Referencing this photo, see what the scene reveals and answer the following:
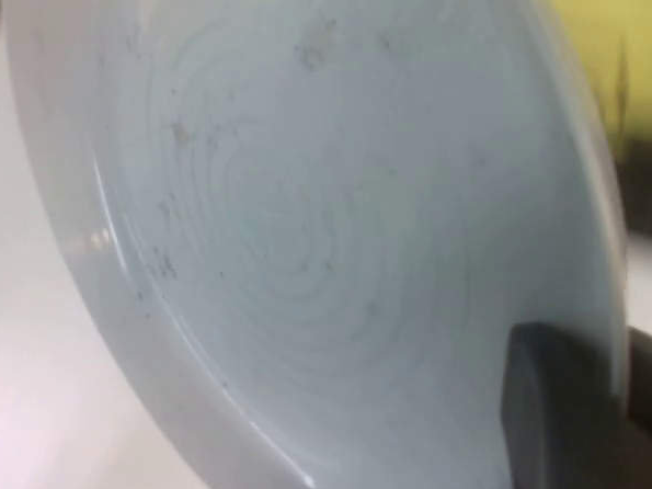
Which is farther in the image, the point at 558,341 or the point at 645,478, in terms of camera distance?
the point at 558,341

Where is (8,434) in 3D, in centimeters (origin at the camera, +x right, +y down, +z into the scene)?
(-21.8, 13.1, 45.7)

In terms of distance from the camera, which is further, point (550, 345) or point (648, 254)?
point (648, 254)

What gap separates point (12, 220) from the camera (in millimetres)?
546

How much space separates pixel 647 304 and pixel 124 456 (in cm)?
31.8

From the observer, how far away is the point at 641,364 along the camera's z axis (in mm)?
97

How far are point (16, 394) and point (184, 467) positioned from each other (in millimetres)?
153

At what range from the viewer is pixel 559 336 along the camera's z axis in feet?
0.352

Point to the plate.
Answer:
(307,226)

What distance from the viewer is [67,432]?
0.441 meters

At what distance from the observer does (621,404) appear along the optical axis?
0.281ft

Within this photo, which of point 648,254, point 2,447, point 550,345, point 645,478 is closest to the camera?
point 645,478

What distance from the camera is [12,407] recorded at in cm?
46.5

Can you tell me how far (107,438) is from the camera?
0.428 m

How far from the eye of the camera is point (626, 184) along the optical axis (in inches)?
13.44

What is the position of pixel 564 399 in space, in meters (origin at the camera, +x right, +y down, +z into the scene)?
(0.031, 0.020, 0.087)
